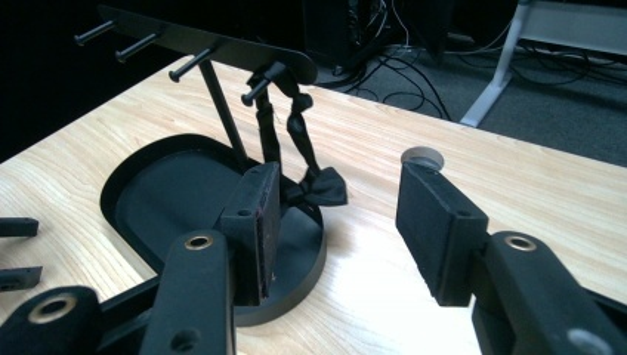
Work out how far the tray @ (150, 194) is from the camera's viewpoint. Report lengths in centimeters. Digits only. 40.3
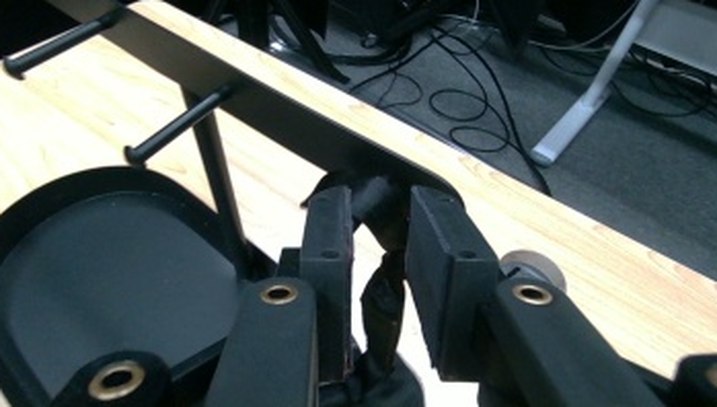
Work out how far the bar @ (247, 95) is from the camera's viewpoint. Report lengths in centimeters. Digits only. 15.1
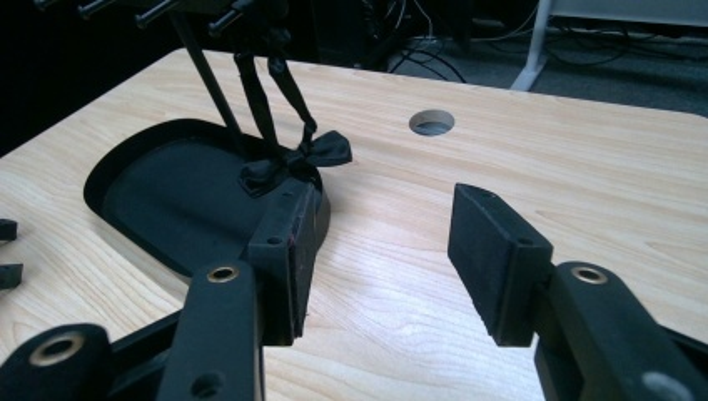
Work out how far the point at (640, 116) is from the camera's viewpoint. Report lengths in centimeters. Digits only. 35.7
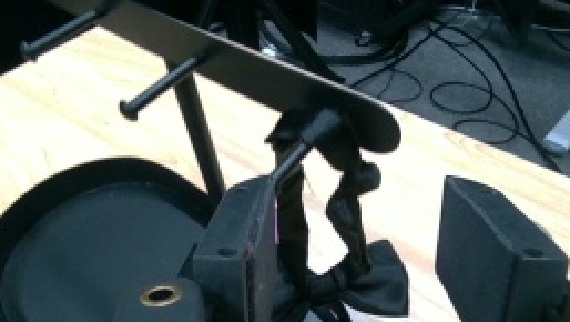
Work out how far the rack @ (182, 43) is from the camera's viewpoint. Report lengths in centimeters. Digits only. 21.1
